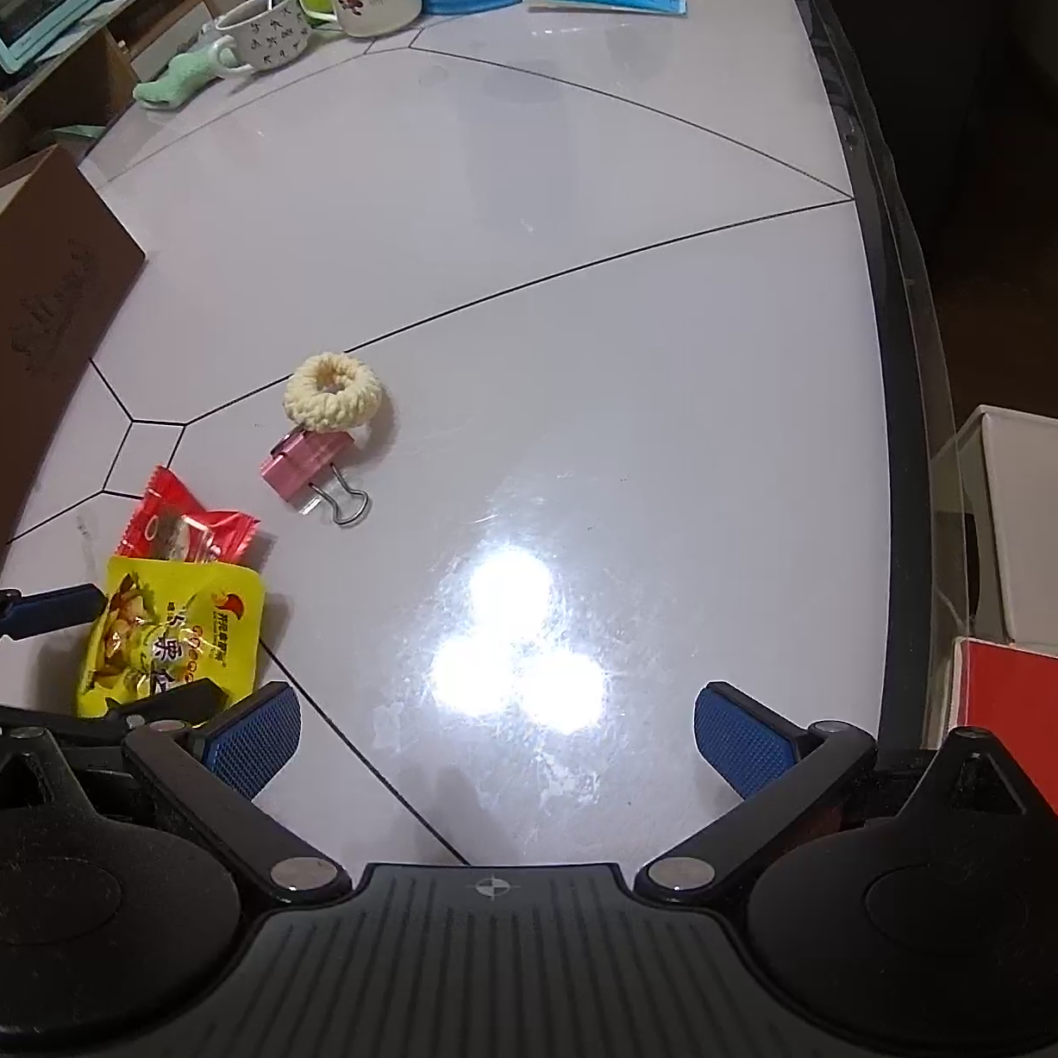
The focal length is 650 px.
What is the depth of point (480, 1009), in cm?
3.9
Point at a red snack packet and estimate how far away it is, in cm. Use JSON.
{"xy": [170, 526], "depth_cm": 27.3}
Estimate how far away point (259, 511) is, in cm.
28.2
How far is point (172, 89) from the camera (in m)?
0.47
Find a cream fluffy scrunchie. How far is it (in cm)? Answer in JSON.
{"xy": [332, 397], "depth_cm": 25.5}
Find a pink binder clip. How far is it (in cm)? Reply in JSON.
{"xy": [303, 453], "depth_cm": 26.7}
